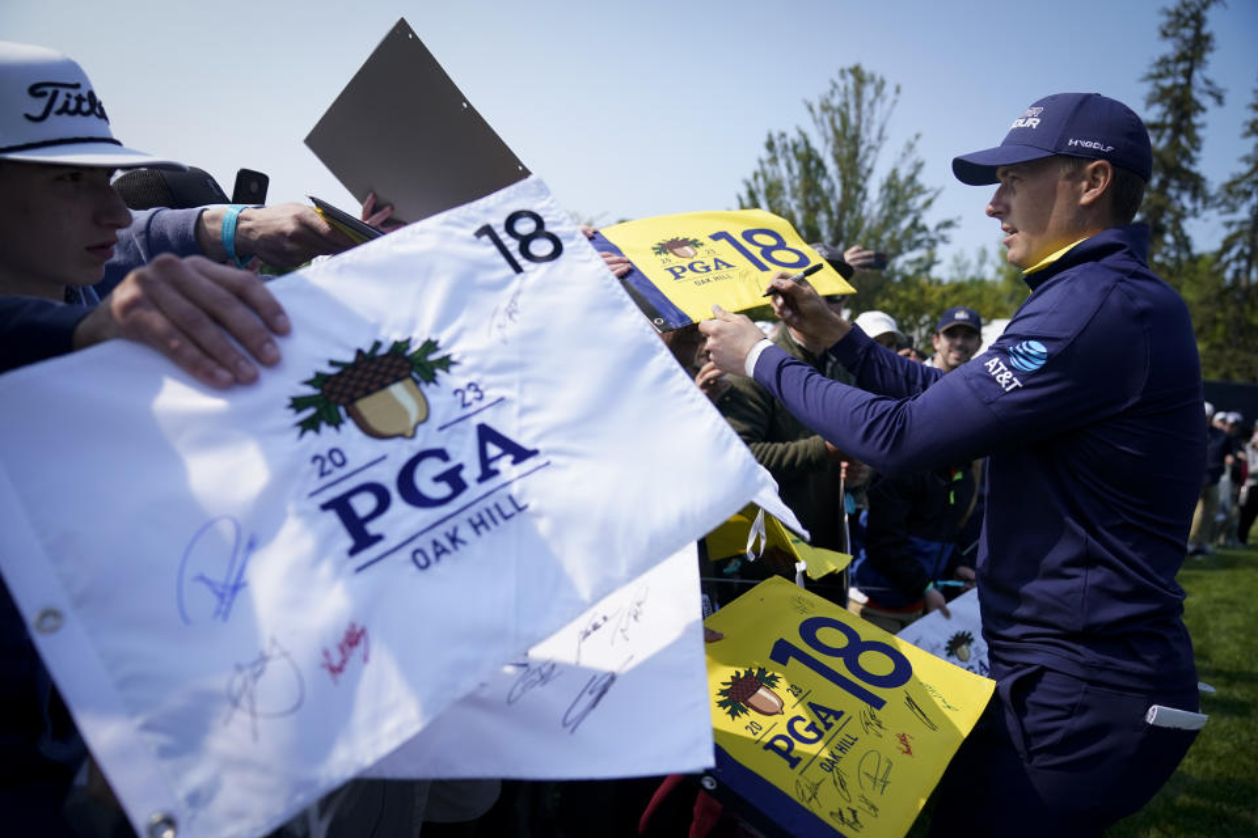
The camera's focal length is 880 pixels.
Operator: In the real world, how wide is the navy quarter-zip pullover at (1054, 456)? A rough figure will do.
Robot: The navy quarter-zip pullover at (1054, 456) is roughly 0.5 meters across.
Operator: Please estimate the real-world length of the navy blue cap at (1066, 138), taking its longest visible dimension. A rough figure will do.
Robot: At its longest, the navy blue cap at (1066, 138) measures roughly 0.3 meters.
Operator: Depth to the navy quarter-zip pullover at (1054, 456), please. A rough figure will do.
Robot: The navy quarter-zip pullover at (1054, 456) appears at a camera distance of 1.2 meters.
